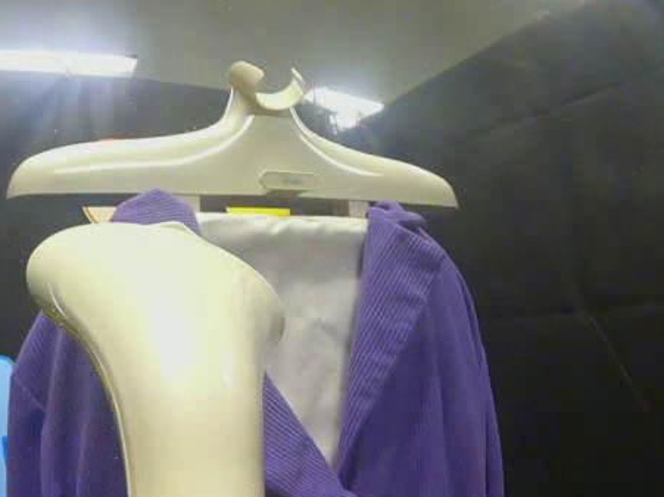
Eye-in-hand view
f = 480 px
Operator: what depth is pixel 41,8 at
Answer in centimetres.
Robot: 185.7
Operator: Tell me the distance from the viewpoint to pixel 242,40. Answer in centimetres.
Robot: 257.2
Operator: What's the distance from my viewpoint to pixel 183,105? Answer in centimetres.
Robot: 106.0
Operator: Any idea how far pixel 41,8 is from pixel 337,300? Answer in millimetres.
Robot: 2541
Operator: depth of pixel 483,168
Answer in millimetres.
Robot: 921
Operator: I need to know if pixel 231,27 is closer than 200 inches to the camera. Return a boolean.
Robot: true
